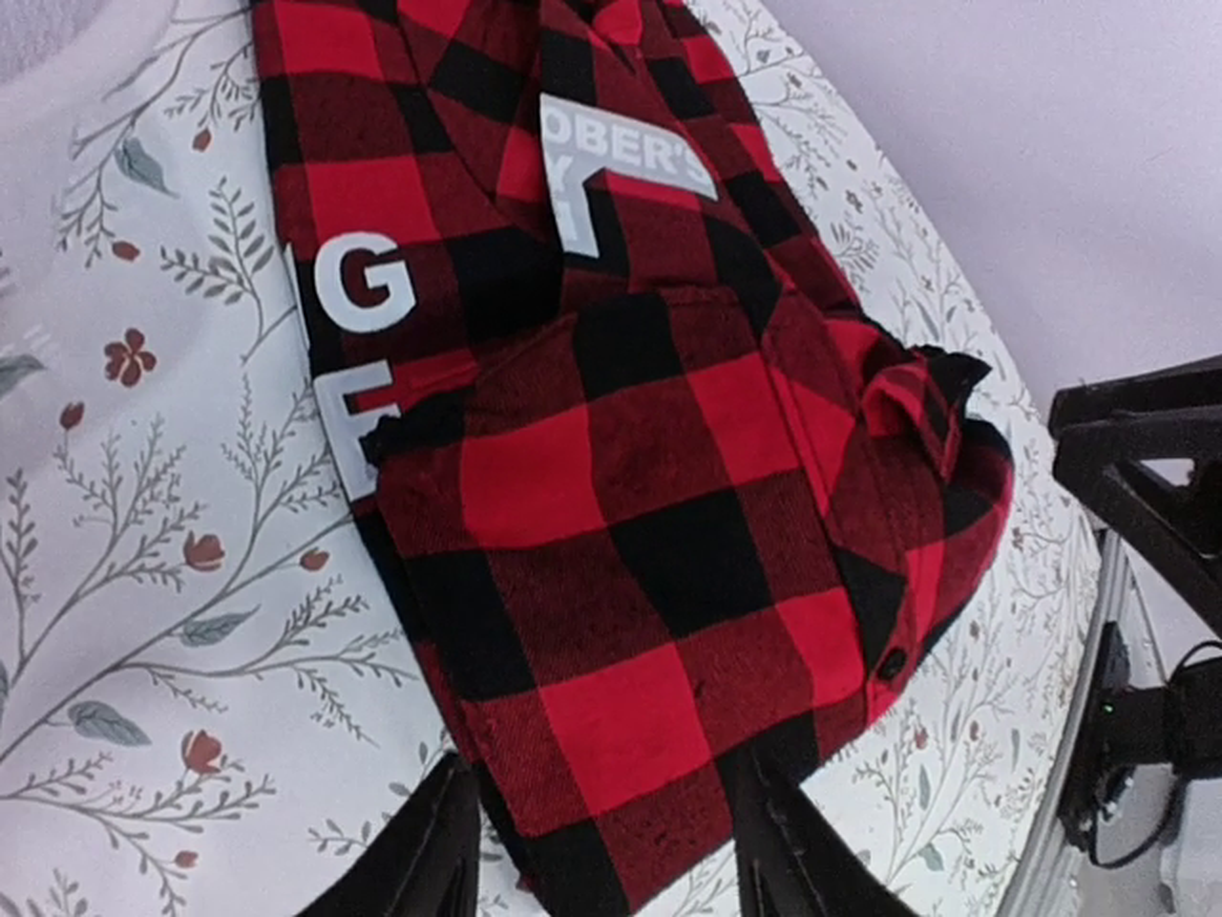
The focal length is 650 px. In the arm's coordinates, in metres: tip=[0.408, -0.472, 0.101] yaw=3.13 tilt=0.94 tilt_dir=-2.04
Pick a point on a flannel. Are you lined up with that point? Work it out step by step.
Flannel: pixel (676, 516)
Where the gripper would land, going straight down: (456, 739)
Gap right in the image ≈ 0.054 m
Gap up in the image ≈ 0.063 m
Image right, in the arm's axes = (cos(yaw), sin(yaw)) = (cos(3.13), sin(3.13)) = (-1.000, 0.012)
Image up, in the arm's axes = (-sin(yaw), cos(yaw)) = (-0.012, -1.000)
Move = gap right * image right + gap up * image up = 0.054 * (-1.000, 0.012) + 0.063 * (-0.012, -1.000) = (-0.055, -0.062) m
Goal = tip + move = (0.408, -0.472) + (-0.055, -0.062) = (0.353, -0.534) m
Length of the move = sqrt((-0.055)^2 + (-0.062)^2) = 0.083 m
Lined up (within 0.02 m)? 0.083 >= 0.02, so no
